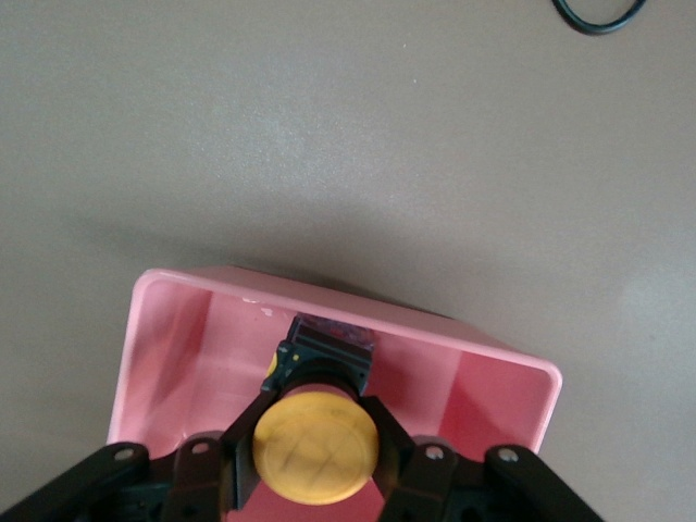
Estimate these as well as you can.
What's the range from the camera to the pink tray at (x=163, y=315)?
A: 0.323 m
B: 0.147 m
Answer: B
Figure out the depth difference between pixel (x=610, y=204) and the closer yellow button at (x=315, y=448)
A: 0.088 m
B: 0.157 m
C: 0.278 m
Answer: A
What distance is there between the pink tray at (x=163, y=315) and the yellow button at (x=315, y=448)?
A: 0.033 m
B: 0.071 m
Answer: B
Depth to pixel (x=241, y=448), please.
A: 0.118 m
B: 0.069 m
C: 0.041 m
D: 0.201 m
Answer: A
